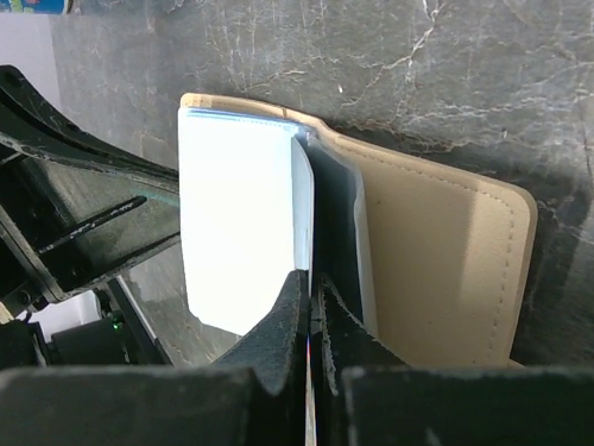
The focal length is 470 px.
the spot at 195,71 camera range: 9 in
foreground pick, the grey marbled table located at 473,48 vs the pale bluish-white card located at 235,214: the grey marbled table
deeper object, the open tan leather-like card holder located at 449,262 vs the thin dark card located at 336,220: the thin dark card
measured distance the thin dark card located at 336,220 to the pale bluish-white card located at 235,214: 2 in
camera-nearest of the spot at 237,178 and the spot at 342,328: the spot at 342,328
